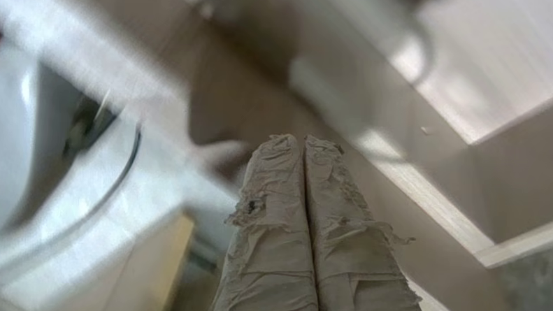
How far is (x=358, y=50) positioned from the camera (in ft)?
1.10

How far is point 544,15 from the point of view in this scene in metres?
0.30

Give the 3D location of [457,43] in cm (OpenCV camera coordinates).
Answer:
(12.9, -8.0, 32.5)

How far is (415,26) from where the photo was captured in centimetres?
32.0

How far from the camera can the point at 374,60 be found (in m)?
0.34

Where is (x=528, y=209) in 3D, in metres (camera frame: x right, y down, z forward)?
(0.188, 0.040, 0.335)

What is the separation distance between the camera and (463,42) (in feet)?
1.06

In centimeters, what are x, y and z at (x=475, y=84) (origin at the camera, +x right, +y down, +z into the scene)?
(15.1, -5.4, 34.6)

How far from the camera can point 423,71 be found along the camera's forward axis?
0.34 meters

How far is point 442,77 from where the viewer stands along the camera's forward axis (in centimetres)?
34.6

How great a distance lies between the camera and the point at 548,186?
0.32 meters

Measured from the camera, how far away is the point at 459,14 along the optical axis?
0.31 metres

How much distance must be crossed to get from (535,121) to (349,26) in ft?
0.54

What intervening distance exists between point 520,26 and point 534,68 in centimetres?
3.9

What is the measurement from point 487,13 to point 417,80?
66 millimetres
